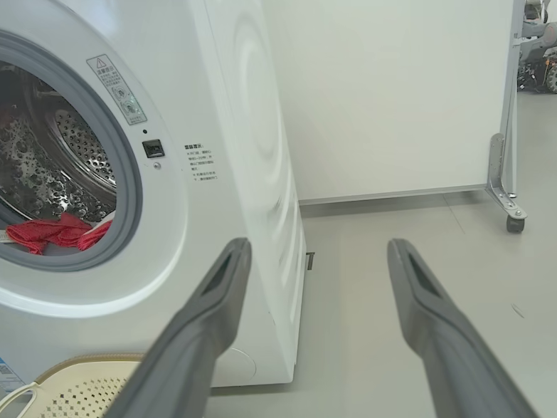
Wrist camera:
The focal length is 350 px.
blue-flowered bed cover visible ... No
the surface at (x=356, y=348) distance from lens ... 652 mm
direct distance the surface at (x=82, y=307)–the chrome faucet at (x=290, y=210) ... No chrome faucet visible
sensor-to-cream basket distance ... 556 mm
